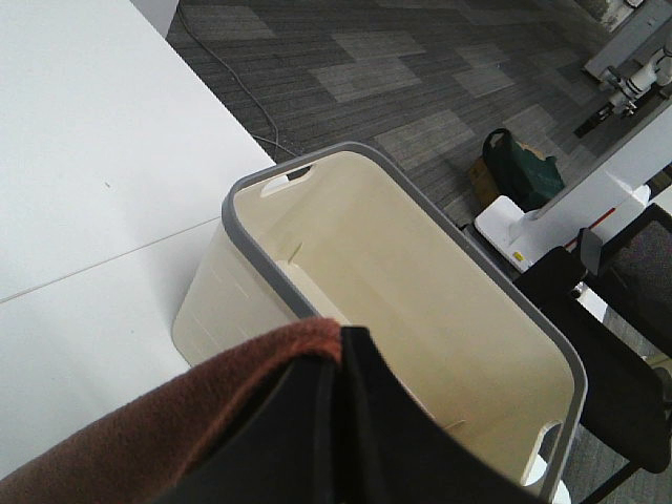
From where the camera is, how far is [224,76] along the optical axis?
2.264 metres

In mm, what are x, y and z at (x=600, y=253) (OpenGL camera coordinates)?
(779, -72, -1531)

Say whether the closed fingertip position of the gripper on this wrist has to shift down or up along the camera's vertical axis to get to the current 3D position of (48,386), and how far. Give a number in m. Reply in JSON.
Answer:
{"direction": "down", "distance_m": 0.111}

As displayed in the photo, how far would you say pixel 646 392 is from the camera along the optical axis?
1.509 metres

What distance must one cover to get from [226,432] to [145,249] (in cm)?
54.9

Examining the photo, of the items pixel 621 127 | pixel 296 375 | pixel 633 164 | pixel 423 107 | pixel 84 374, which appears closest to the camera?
pixel 296 375

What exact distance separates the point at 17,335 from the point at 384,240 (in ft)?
1.296

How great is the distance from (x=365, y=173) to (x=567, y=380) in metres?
0.309

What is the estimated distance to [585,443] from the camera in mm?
2055

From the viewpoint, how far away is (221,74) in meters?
2.262

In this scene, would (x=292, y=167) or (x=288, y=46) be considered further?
(x=288, y=46)

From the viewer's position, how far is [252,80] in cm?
235.4

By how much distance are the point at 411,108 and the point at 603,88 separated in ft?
11.736

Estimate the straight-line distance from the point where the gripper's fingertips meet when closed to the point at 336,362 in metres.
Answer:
0.021

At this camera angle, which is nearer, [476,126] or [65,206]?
[65,206]

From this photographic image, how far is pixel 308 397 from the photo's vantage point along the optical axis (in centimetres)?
8.6

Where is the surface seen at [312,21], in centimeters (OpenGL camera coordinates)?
(-12.8, 122.1, -306.4)

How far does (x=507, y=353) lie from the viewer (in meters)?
0.583

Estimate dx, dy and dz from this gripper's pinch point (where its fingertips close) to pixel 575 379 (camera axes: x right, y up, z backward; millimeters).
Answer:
(242, -119, -401)

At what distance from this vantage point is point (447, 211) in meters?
2.487

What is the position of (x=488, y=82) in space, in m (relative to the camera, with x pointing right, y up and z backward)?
(1.169, 1.109, -3.940)

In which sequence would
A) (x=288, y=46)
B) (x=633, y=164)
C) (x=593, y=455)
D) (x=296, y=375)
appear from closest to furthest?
(x=296, y=375) < (x=633, y=164) < (x=593, y=455) < (x=288, y=46)

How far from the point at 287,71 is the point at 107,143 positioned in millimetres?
1977

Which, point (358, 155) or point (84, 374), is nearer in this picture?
point (84, 374)

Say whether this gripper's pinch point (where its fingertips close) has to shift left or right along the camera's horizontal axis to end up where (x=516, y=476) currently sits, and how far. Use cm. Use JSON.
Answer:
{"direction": "right", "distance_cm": 16.3}

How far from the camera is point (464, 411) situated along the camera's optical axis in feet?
2.077

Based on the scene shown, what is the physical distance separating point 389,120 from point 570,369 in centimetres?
235.6
